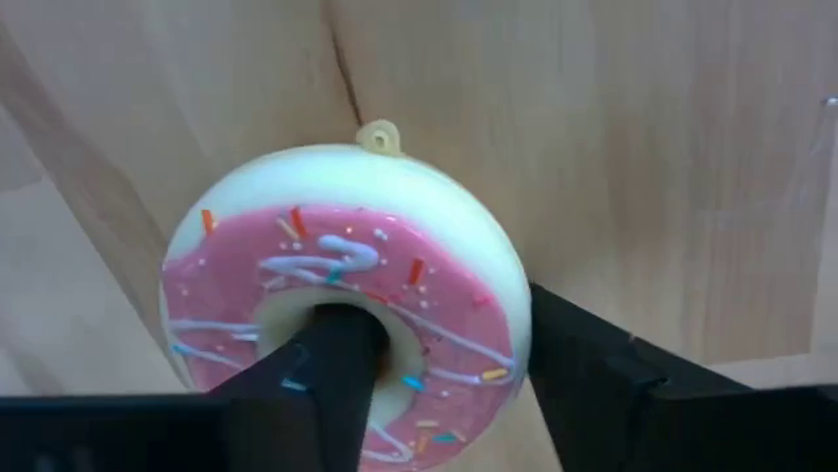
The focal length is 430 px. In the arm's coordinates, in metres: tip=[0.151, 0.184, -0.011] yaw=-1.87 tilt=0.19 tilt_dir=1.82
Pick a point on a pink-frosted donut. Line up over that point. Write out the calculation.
Pink-frosted donut: pixel (333, 223)
Where the gripper would land: (458, 309)
Gap right in the image ≈ -0.022 m
Gap up in the image ≈ 0.034 m
Image right, in the arm's axes = (cos(yaw), sin(yaw)) = (cos(-1.87), sin(-1.87)) = (-0.295, -0.956)
Image up, in the arm's axes = (-sin(yaw), cos(yaw)) = (0.956, -0.295)
Move = gap right × image right + gap up × image up = -0.022 × (-0.295, -0.956) + 0.034 × (0.956, -0.295) = (0.039, 0.011) m
Goal = tip + move = (0.151, 0.184) + (0.039, 0.011) = (0.190, 0.195) m
Distance to move = √(0.039² + 0.011²) = 0.041 m
Already lined up (within 0.02 m)? 0.041 ≥ 0.02, so no
